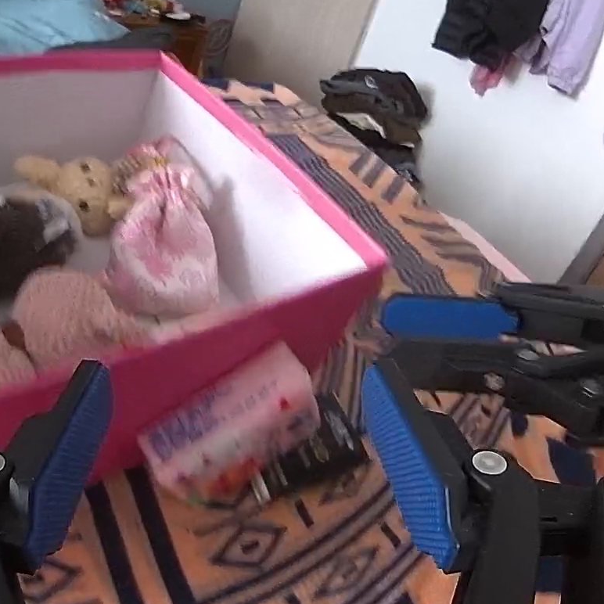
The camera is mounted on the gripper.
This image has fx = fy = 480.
Question: Relative to the black packet, which way is the pink drawstring pouch in the photo: right or left?
Answer: left

Question: To end up at the pink drawstring pouch, does the pink-white tissue pack have to move farther from the camera or closer to it?
Answer: farther

Question: The pink drawstring pouch is the goal: which vertical direction on screen gets the black packet there?
Answer: up

